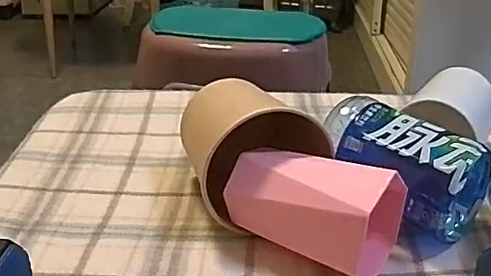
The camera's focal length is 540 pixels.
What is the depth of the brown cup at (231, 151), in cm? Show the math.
Physical size ~ 7.0 cm
Edges: (199, 178), (286, 106)
Size in pixels = sqrt((286 - 199)**2 + (178 - 106)**2) = 113 px
Distance from the camera = focal length * physical size / size in pixels = 540 * 7.0 / 113 = 33.5 cm
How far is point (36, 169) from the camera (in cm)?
40.9
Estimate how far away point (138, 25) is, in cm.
258.8
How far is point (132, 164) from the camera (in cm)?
42.6
